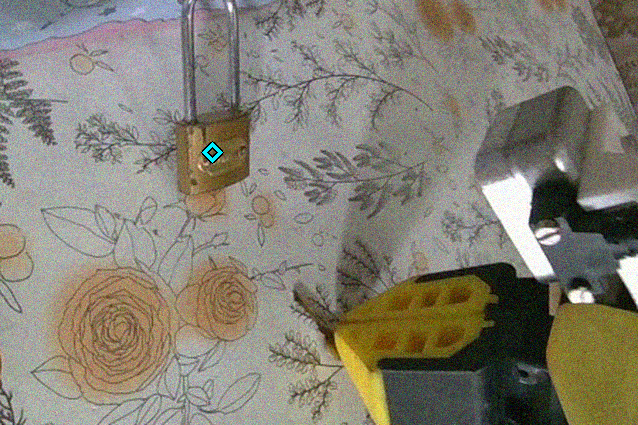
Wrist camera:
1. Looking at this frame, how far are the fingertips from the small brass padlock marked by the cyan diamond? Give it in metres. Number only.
0.107
